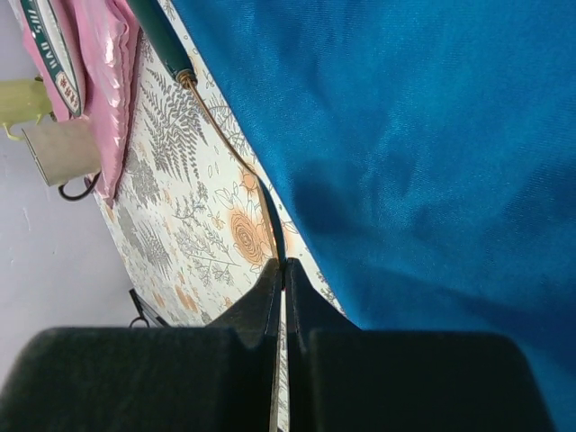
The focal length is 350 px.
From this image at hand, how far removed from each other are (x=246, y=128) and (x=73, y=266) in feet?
2.82

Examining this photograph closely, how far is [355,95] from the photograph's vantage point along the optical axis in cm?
13.1

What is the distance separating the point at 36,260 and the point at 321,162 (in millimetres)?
904

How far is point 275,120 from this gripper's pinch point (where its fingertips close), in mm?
70

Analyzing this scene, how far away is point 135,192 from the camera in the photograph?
1.589 feet

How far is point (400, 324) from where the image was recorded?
0.511 ft

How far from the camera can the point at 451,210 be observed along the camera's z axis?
0.390ft

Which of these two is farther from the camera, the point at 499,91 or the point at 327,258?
the point at 327,258

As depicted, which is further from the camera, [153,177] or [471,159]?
[153,177]

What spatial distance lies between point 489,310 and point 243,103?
0.472 feet

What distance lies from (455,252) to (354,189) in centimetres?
4.7

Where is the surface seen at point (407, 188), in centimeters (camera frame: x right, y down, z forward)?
(4.3, -1.1, 12.9)

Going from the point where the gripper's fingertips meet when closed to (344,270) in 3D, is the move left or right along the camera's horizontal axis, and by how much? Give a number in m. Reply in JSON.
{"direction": "right", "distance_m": 0.028}

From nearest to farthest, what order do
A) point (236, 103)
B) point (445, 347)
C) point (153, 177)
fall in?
point (445, 347) < point (236, 103) < point (153, 177)

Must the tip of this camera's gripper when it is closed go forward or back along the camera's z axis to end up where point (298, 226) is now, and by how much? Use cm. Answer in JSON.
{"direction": "forward", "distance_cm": 3.3}

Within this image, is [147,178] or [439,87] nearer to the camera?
[439,87]

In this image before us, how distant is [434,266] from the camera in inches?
5.21

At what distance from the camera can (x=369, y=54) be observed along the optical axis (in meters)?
0.12

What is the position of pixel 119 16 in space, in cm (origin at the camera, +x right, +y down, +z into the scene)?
(-11.7, -14.1, 24.2)

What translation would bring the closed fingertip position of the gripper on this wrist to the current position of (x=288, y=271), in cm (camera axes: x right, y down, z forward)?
(0.1, -0.1, -2.6)

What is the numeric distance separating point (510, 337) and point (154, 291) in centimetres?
65.9

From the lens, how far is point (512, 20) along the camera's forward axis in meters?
0.09

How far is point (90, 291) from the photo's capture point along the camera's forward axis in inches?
35.04

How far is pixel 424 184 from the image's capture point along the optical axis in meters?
0.12

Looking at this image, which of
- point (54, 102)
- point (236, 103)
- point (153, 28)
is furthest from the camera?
point (54, 102)

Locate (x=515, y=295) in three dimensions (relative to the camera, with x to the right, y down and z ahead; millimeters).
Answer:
(73, 24, 112)

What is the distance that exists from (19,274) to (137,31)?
786mm
